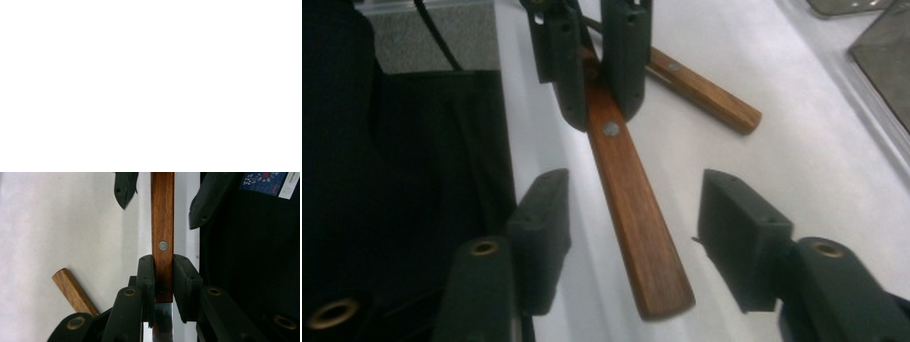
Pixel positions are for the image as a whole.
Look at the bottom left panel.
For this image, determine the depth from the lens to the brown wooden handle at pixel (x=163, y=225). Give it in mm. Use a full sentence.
The depth of the brown wooden handle at pixel (x=163, y=225) is 87 millimetres.
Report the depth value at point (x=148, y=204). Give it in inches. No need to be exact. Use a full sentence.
The range from the camera to point (x=148, y=204) is 6 inches.
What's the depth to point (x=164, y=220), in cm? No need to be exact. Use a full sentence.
Seen from the camera, point (x=164, y=220) lies at a depth of 9 centimetres.
